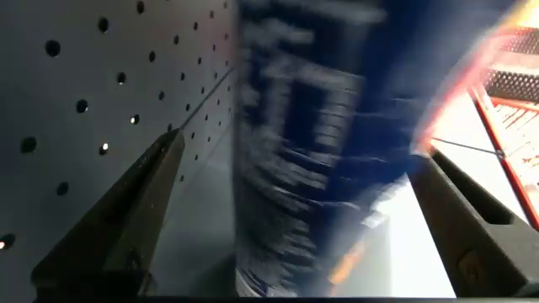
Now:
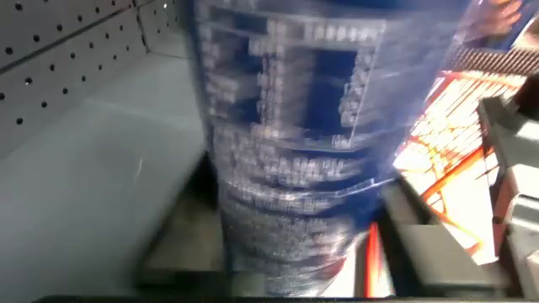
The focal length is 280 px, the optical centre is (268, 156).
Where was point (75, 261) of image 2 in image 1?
out of view
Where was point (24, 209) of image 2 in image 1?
out of view
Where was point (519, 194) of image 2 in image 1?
out of view
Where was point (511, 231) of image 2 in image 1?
out of view
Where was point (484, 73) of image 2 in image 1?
out of view
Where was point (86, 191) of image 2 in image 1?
out of view
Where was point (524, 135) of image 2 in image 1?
out of view
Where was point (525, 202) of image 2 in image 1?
out of view
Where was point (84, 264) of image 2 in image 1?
out of view
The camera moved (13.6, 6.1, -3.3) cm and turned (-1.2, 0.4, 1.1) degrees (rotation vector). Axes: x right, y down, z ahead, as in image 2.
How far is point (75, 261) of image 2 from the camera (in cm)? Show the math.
Match in image 1: out of view, so can't triangulate
Depth ≈ 16.0 cm
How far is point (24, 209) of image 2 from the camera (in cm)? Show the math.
Match in image 1: out of view, so can't triangulate
Depth ≈ 17.8 cm
